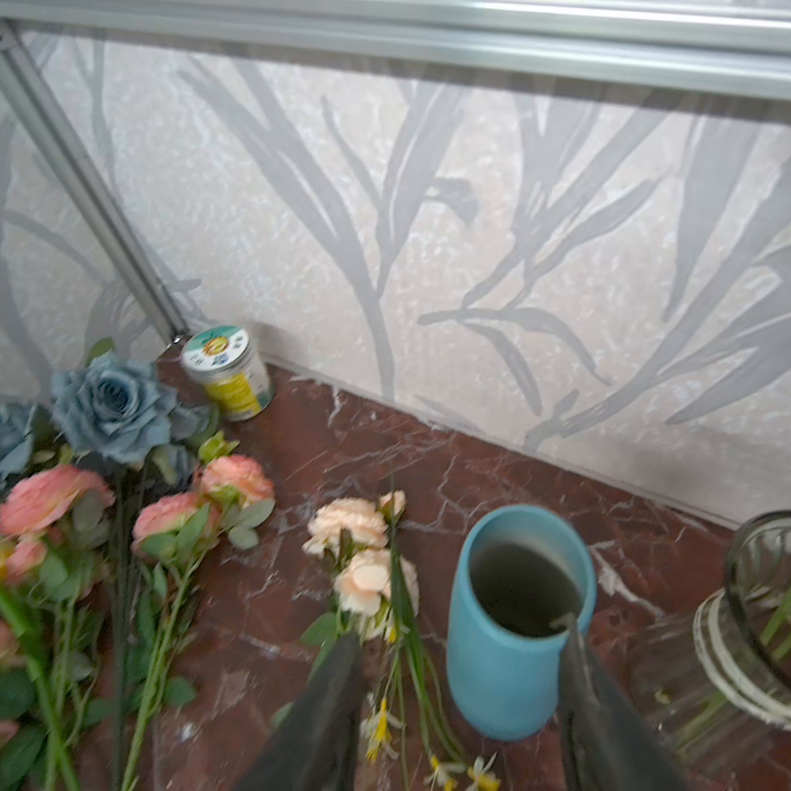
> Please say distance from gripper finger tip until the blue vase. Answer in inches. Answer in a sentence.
The blue vase lies roughly 6.3 inches from the fingertips.
